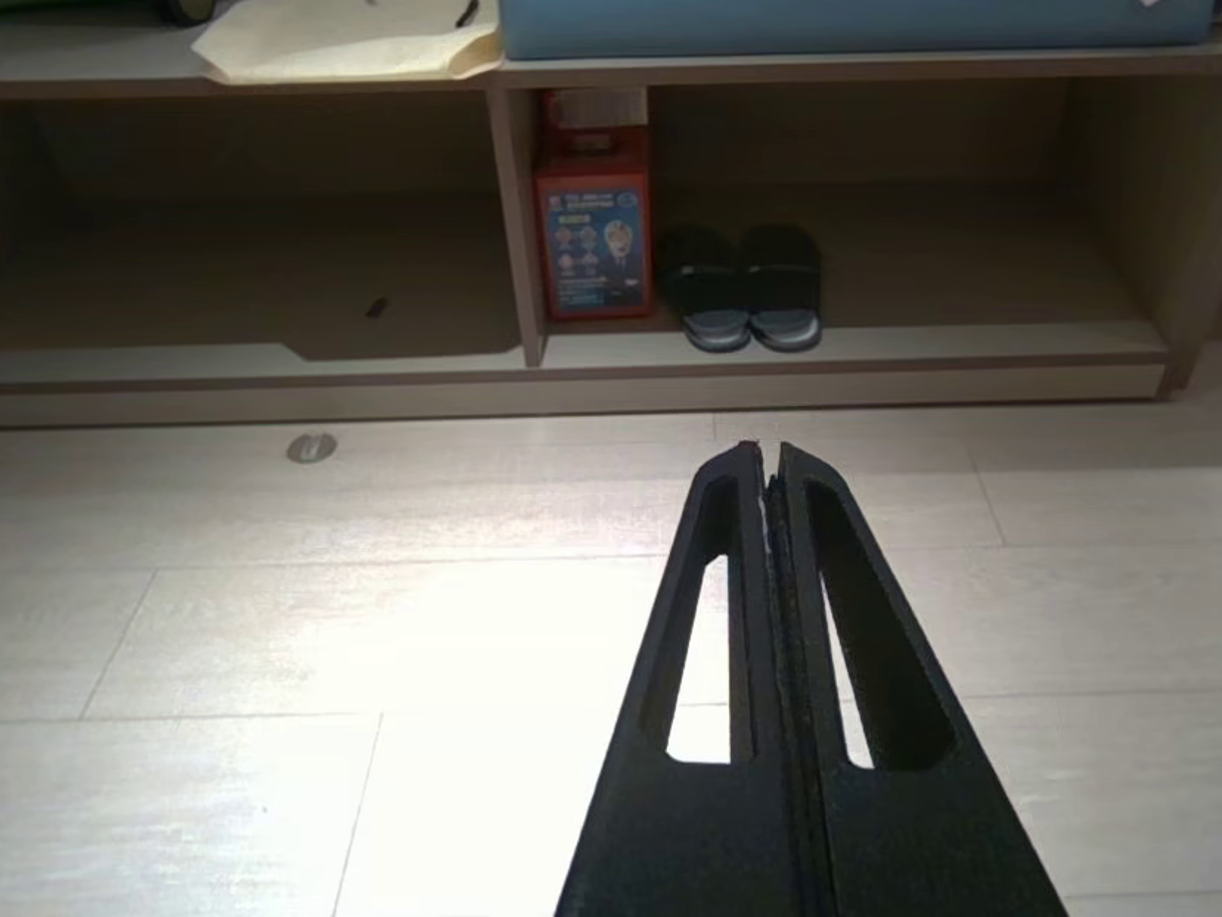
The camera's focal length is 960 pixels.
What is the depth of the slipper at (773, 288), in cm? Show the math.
Physical span ≈ 10.0 cm
Endpoints: (745, 292), (819, 284)
Span in the image = √((819 - 745)² + (292 - 284)²) = 74 px
Distance = focal length · physical span / span in the image = 960 · 10.0 / 74 = 129.7 cm
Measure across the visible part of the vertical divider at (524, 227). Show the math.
Physical span ≈ 31.9 cm
Endpoints: (510, 89), (538, 366)
Span in the image = √((538 - 510)² + (366 - 89)²) = 278 px
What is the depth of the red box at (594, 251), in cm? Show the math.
Physical span ≈ 19.8 cm
Endpoints: (590, 153), (598, 317)
Span in the image = √((598 - 590)² + (317 - 153)²) = 164 px
Distance = focal length · physical span / span in the image = 960 · 19.8 / 164 = 115.9 cm
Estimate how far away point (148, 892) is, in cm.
77.2
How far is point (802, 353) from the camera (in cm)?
119.1
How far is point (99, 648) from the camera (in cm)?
95.5
